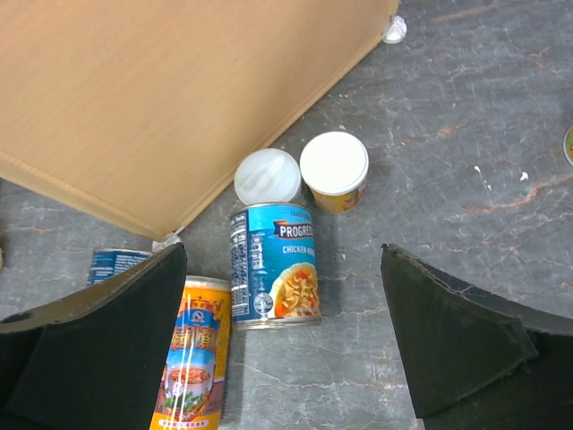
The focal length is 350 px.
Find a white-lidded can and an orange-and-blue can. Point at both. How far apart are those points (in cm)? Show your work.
White-lidded can: at (334, 166), depth ≈ 33.7 cm
Orange-and-blue can: at (192, 357), depth ≈ 31.3 cm
Offset across the image ≈ 21.9 cm
Depth offset = 33.7 − 31.3 = 2.4 cm
Distance = √(offset across the image² + depth offset²) = √(21.9² + 2.4²) = 22.0 cm
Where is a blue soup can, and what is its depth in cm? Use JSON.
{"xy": [273, 264], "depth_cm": 30.7}
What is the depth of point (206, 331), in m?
0.324
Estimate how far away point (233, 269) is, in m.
0.329
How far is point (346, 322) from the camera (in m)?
0.361
